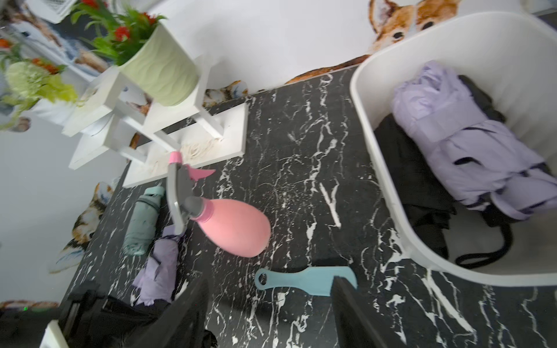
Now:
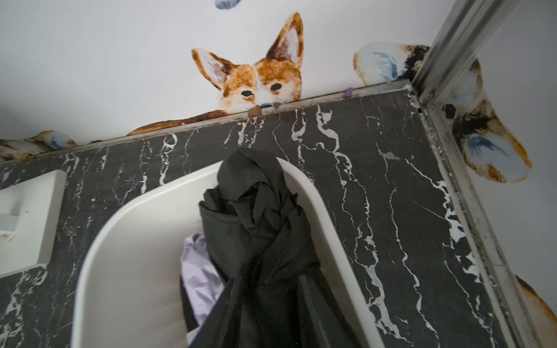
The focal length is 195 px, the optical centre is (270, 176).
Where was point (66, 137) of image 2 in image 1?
[245, 87]
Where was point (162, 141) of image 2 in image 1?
[319, 79]
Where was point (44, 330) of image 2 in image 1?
[246, 188]
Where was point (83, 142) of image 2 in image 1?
[253, 91]
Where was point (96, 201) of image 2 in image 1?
[272, 120]
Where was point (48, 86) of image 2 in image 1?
[261, 39]
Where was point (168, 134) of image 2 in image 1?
[324, 75]
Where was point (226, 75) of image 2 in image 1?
[388, 17]
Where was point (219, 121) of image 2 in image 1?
hidden
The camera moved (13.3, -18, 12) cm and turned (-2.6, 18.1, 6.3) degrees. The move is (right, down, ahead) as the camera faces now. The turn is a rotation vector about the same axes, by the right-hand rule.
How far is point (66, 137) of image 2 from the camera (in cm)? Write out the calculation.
In image 1: (245, 87)
Lens distortion: small, but non-square pixels can throw off triangulation
Depth ≈ 38.8 cm
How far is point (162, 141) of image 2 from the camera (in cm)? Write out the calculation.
In image 1: (319, 79)
Lens distortion: small, but non-square pixels can throw off triangulation
Depth ≈ 33.6 cm
